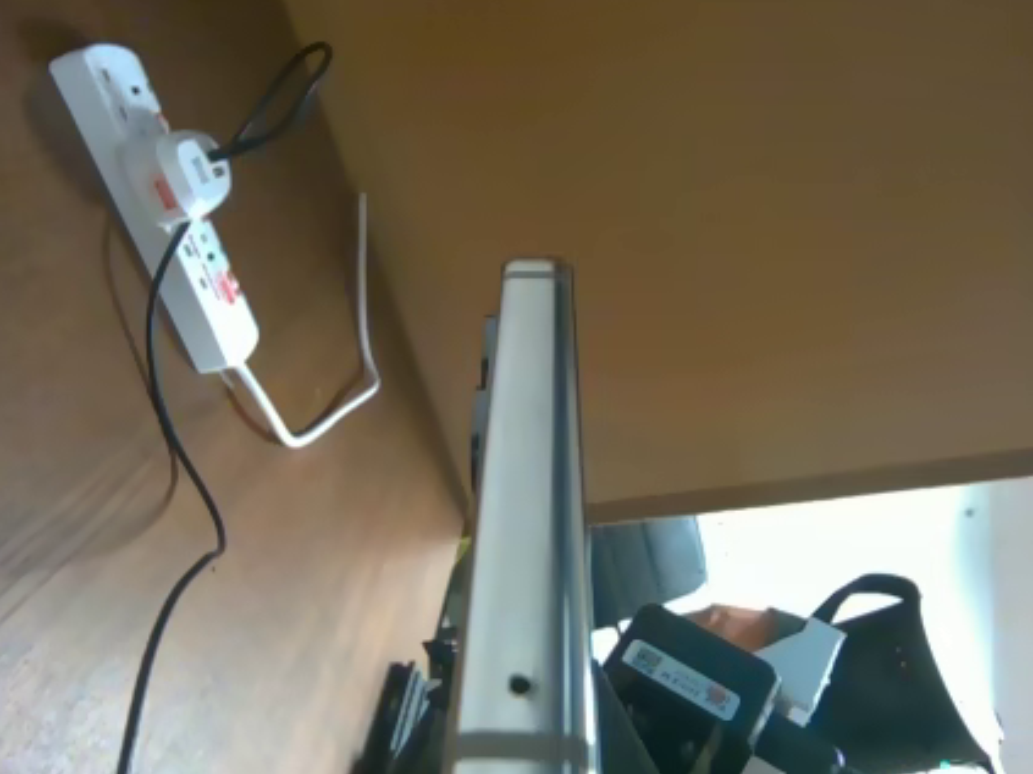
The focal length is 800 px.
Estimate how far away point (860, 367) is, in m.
0.880
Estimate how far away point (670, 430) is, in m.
0.948
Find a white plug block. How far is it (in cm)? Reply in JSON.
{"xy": [103, 84], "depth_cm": 46.1}
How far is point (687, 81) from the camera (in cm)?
77.9
